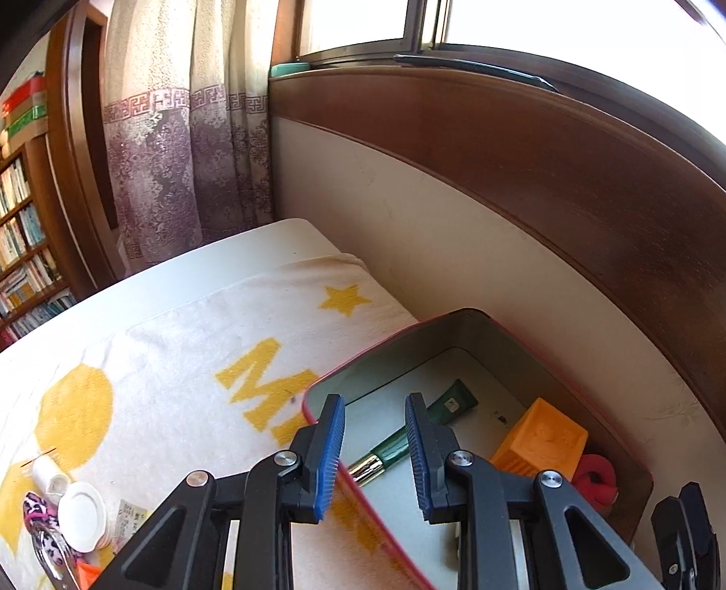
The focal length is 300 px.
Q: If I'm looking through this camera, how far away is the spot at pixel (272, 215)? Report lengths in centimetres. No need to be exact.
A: 83
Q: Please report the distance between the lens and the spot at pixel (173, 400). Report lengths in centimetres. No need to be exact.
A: 22
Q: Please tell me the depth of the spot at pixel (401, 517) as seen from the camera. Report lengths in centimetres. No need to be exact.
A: 16
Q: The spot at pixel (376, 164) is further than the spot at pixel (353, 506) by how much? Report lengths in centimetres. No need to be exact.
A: 20
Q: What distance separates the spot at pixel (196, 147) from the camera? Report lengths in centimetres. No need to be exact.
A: 56
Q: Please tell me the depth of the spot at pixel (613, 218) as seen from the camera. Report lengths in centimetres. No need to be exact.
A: 13
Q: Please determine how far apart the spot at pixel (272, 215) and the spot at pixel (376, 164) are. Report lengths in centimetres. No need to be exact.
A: 56
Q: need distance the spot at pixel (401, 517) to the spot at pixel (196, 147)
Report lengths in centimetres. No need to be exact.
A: 78
